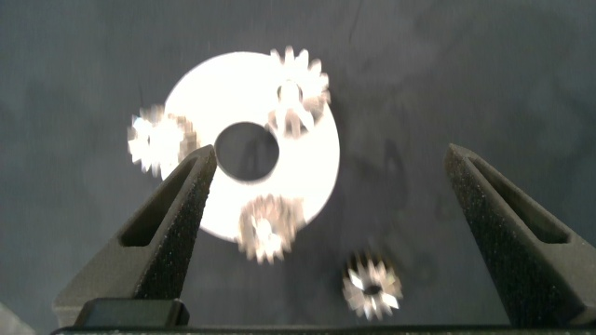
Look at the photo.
Q1. Let me know the depth of pixel <223, 230>.
A1. 23.7 centimeters.

Q2. Check the photo: how much farther is pixel <285, 225> than pixel <567, 298>?
A2. 15.8 centimeters.

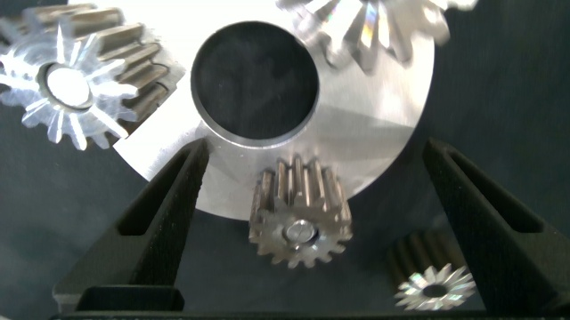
Q3. Let me know the depth of pixel <219, 278>.
A3. 17.9 centimeters.

Q4. Check the photo: how much farther is pixel <511, 60> than pixel <337, 31>?
A4. 2.1 centimeters.

